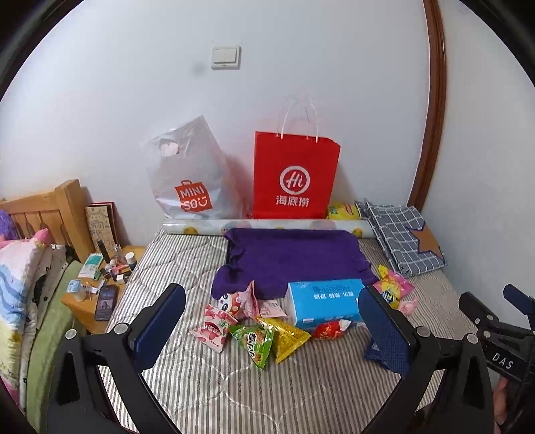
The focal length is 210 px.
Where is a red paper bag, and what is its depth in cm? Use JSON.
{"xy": [294, 168], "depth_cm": 54.0}
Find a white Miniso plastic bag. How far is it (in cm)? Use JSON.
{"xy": [190, 177], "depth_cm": 48.4}
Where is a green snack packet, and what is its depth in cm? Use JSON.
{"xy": [257, 339], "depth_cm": 27.1}
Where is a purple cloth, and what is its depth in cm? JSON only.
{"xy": [274, 258], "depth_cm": 50.4}
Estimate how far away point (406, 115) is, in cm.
57.0
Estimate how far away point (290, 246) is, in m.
0.548
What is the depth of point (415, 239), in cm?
57.0
